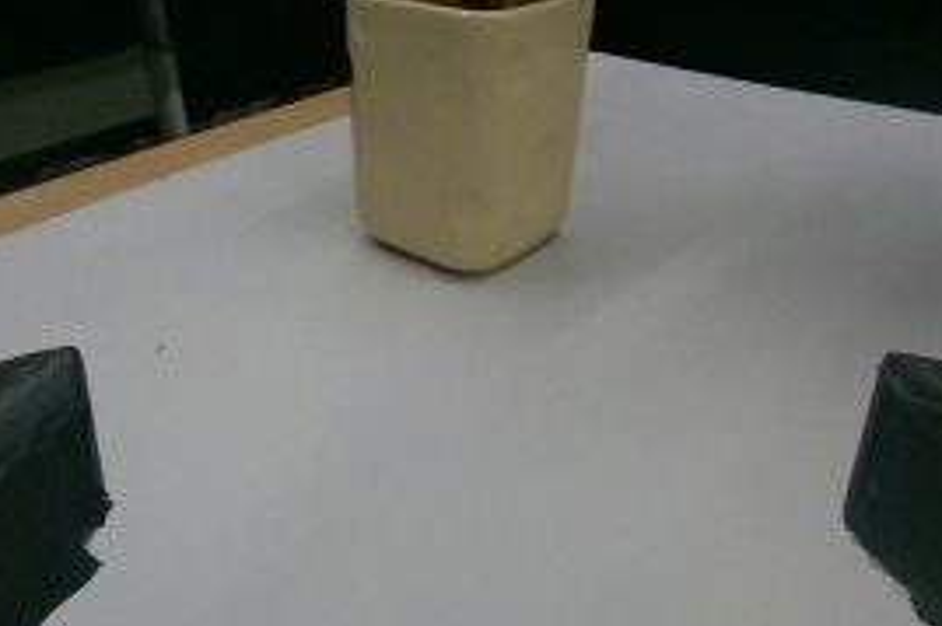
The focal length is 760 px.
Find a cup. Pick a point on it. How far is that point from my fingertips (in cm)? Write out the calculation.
Where the fingertips would meet: at (488, 419), depth ~ 11.2 cm
Cup: at (471, 127), depth ~ 29.8 cm
Forward = object depth - fingertip depth = 29.8 - 11.2 = 18.6 cm
Right of the fingertips ~ 1.0 cm
Down from the fingertips ~ -11.1 cm
Distance = sqrt(forward**2 + right**2 + down**2) = sqrt(18.6**2 + 1.0**2 + (-11.1)**2) = 21.7 cm
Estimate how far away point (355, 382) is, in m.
0.283
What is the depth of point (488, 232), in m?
0.325
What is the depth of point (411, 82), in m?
0.300
